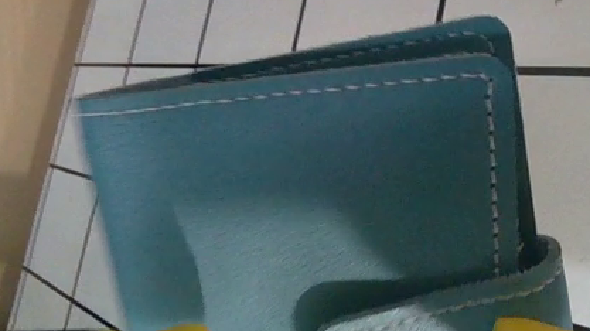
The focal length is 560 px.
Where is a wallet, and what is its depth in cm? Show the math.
Location: (323, 204)
Edges: (128, 323), (537, 234)
Apparent span = sqrt((537 - 128)**2 + (323 - 234)**2) = 419 px
Actual span ~ 7.5 cm
Distance from the camera = focal length * actual span / apparent span = 560 * 7.5 / 419 = 10.0 cm
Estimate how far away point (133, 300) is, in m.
0.10
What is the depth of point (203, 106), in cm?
9.1
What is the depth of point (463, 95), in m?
0.09
